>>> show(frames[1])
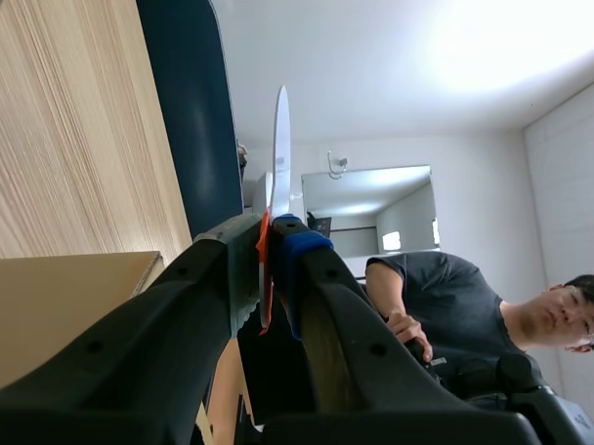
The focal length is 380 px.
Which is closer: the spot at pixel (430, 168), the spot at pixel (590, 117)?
The spot at pixel (590, 117)
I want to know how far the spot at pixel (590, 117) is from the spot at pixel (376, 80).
1.31 metres
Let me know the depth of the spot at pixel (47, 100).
0.27 metres
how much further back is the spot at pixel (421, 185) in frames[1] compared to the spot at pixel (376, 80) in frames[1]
0.93 metres
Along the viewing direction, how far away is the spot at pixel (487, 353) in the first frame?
1.08 metres
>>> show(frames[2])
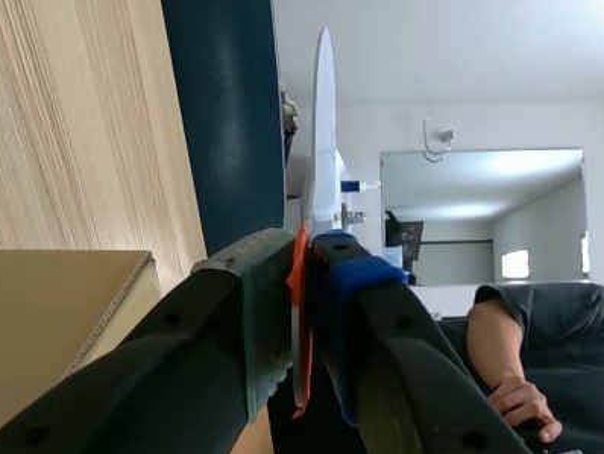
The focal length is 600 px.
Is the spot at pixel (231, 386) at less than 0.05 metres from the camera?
No
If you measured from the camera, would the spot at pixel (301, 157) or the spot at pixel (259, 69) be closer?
The spot at pixel (259, 69)
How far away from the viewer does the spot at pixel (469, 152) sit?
2.83 metres
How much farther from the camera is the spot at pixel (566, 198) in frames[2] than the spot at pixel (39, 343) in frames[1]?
2.74 metres
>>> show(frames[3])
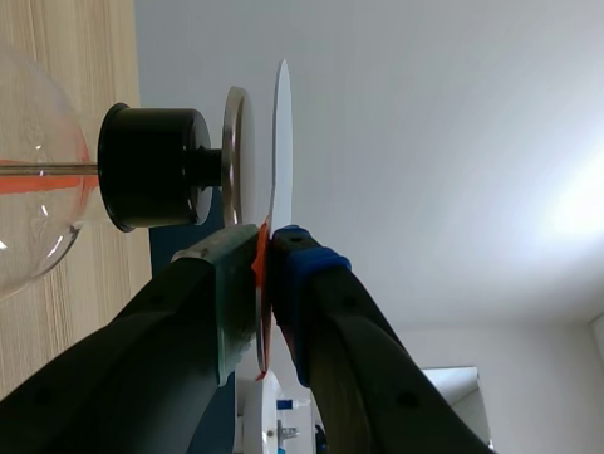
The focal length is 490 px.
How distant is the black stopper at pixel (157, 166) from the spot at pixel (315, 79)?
1.28 metres
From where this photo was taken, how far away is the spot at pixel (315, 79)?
1.35 metres
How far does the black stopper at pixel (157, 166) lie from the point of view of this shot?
0.14 metres
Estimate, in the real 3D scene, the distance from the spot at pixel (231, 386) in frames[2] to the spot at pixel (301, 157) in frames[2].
2.80 metres
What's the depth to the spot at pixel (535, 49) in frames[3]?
1.27 metres
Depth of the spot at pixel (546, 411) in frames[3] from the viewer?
2.68 metres
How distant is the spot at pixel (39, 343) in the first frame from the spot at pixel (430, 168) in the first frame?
2.98 metres
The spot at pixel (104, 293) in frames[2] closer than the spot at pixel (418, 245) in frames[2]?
Yes
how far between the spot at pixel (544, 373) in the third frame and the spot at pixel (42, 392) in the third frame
3.18 metres
